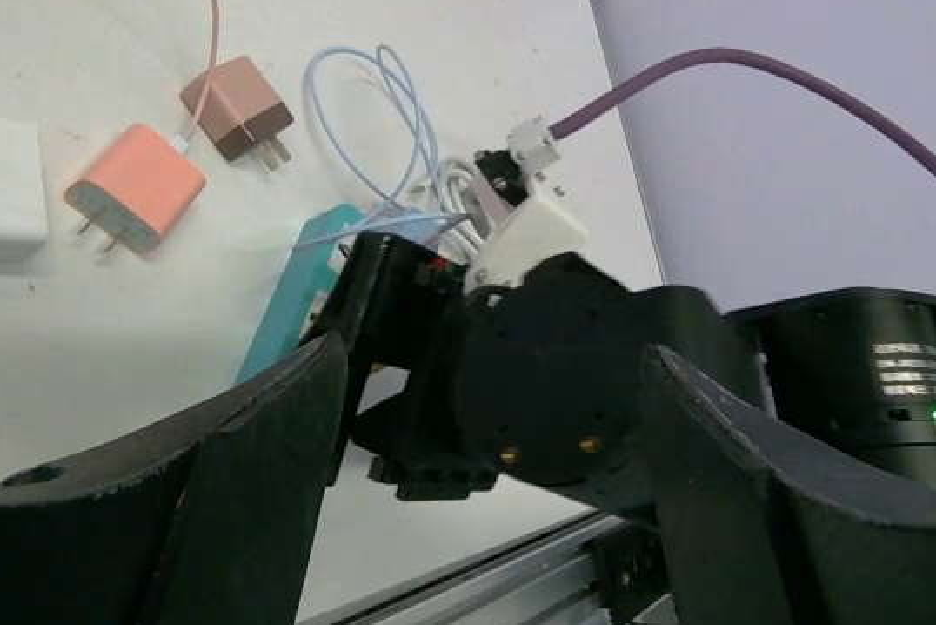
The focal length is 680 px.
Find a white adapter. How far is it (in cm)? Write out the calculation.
Position in the image: (6, 201)
Endpoints: (6, 120), (6, 260)
Size in pixels = 260 − 120 = 140 px
Physical size ≈ 5.4 cm
Distance = focal length × physical size ÷ size in pixels = 680 × 5.4 ÷ 140 = 26.2 cm
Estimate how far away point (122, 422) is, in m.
0.293
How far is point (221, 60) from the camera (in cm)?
39.5
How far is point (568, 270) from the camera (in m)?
0.185
